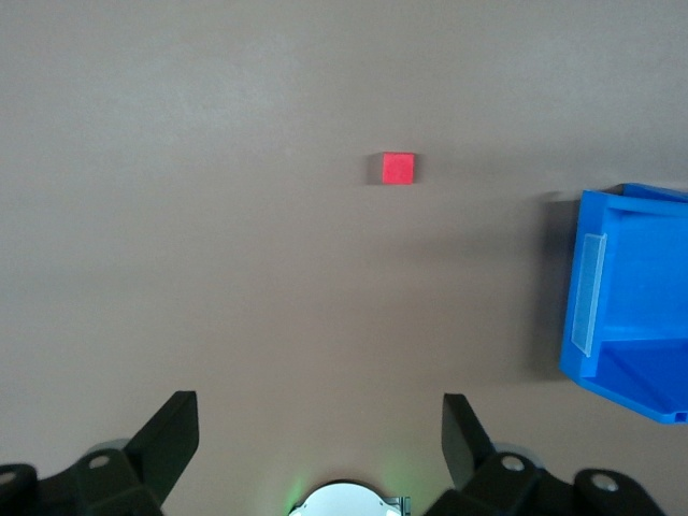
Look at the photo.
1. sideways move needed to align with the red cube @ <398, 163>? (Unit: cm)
right by 7.1 centimeters
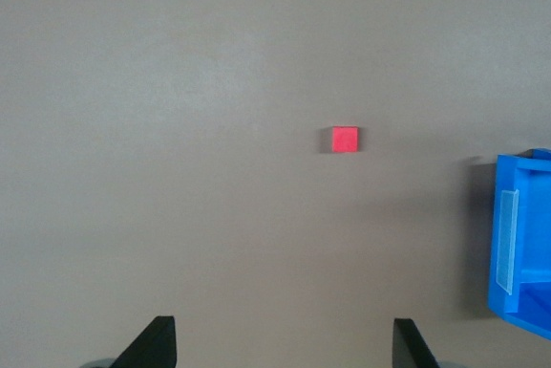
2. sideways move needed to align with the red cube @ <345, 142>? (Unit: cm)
right by 6.4 centimeters
